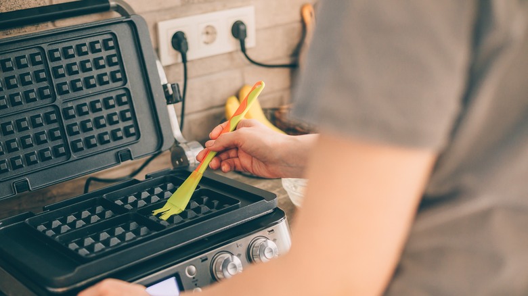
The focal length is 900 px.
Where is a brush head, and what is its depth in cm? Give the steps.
Location: (180, 197)
Edge pixels: (161, 219), (201, 173)
Apparent size = √((201 - 161)² + (219 - 173)²) = 61 px
Real size ≈ 8.6 cm
Depth = focal length × real size / apparent size = 900 × 8.6 / 61 = 126.9 cm
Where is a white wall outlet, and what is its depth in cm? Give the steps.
Location: (205, 34)
Edge pixels: (158, 45), (254, 23)
Apparent size = √((254 - 158)² + (45 - 23)²) = 98 px
Real size ≈ 18.0 cm
Depth = focal length × real size / apparent size = 900 × 18.0 / 98 = 165.3 cm
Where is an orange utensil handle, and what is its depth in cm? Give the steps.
Location: (234, 121)
Edge pixels: (198, 171), (262, 81)
Apparent size = √((262 - 198)² + (171 - 81)²) = 110 px
Real size ≈ 16.3 cm
Depth = focal length × real size / apparent size = 900 × 16.3 / 110 = 133.4 cm
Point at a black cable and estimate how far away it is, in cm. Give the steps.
Location: (183, 51)
Edge pixels: (180, 31), (183, 130)
Apparent size = √((183 - 180)² + (130 - 31)²) = 99 px
Real size ≈ 17.4 cm
Depth = focal length × real size / apparent size = 900 × 17.4 / 99 = 158.2 cm
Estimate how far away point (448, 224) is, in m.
0.88
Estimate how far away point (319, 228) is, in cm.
86.4
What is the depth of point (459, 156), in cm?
86.2
